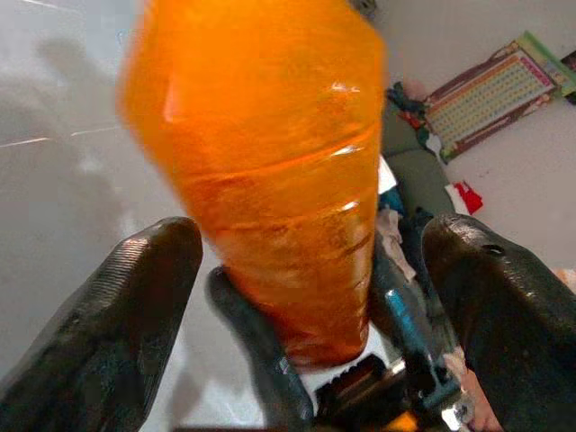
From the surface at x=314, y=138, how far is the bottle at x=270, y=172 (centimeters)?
1.2
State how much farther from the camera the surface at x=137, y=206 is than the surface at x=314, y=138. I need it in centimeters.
17.2
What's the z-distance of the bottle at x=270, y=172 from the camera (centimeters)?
7.7
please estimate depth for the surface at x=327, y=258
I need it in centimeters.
9.9
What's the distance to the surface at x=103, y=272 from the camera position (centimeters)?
6.8
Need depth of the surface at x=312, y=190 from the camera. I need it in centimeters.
8.2
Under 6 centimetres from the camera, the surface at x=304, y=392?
no
